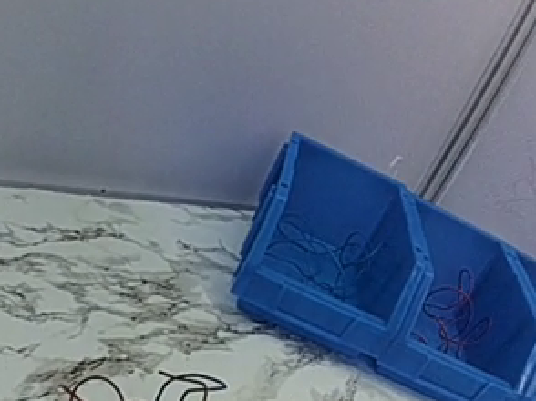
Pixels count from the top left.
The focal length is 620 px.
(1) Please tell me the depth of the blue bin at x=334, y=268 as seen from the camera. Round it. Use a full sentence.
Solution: Looking through the camera, the blue bin at x=334, y=268 is about 27 inches away.
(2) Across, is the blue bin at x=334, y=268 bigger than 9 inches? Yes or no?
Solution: No.
